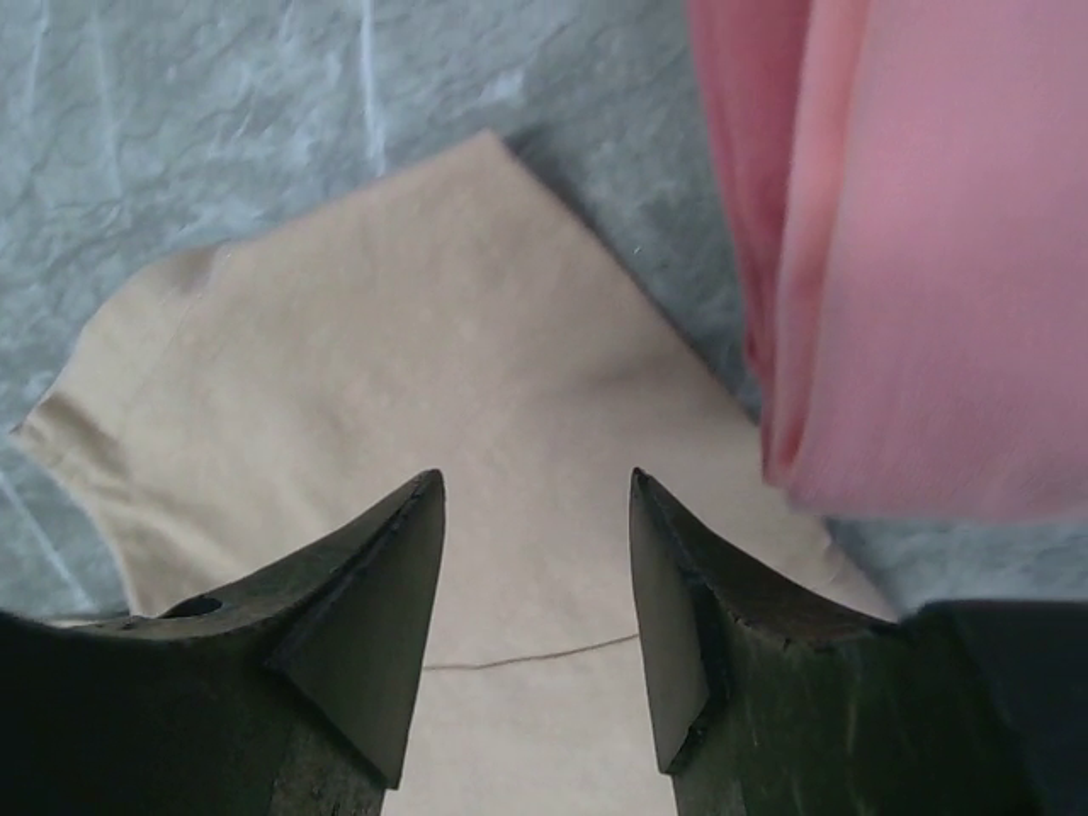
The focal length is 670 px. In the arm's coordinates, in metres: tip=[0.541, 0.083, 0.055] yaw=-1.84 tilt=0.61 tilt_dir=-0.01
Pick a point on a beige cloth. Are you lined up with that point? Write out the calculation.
Beige cloth: at (436, 322)
Where the gripper would land if it went straight down: (563, 434)
Gap right in the image ≈ -0.034 m
Gap up in the image ≈ 0.030 m
Image right, in the arm's axes = (cos(yaw), sin(yaw)) = (cos(-1.84), sin(-1.84)) = (-0.266, -0.964)
Image up, in the arm's axes = (-sin(yaw), cos(yaw)) = (0.964, -0.266)
Move = gap right · image right + gap up · image up = -0.034 · (-0.266, -0.964) + 0.030 · (0.964, -0.266) = (0.038, 0.025) m
New position = tip + move = (0.541, 0.083) + (0.038, 0.025) = (0.579, 0.108) m
Length of the move = √(0.038² + 0.025²) = 0.045 m
Lined up (within 0.02 m)? 0.045 ≥ 0.02, so no
